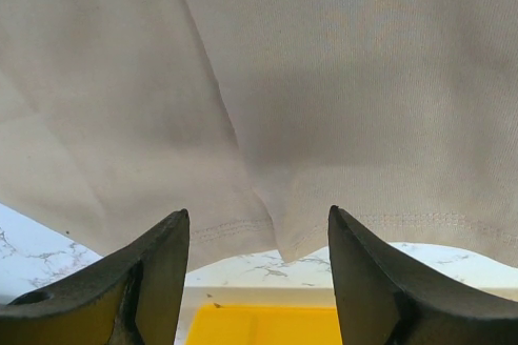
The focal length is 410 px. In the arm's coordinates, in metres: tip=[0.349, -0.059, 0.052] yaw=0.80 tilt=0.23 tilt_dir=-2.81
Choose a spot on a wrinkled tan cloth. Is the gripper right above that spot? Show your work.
Wrinkled tan cloth: at (252, 69)
Spot straight below the gripper: (276, 146)
Offset right in the image ≈ -0.010 m
Offset up in the image ≈ 0.036 m
Image right, in the arm's axes = (cos(yaw), sin(yaw)) = (cos(0.80), sin(0.80)) = (0.697, 0.717)
Image up, in the arm's axes = (-sin(yaw), cos(yaw)) = (-0.717, 0.697)
Move = offset right · image right + offset up · image up = -0.010 · (0.697, 0.717) + 0.036 · (-0.717, 0.697) = (-0.033, 0.018) m
New position = tip + move = (0.349, -0.059) + (-0.033, 0.018) = (0.316, -0.041) m
Distance to move = √((-0.033)² + 0.018²) = 0.038 m
Lined up (within 0.02 m)? 0.038 ≥ 0.02, so no
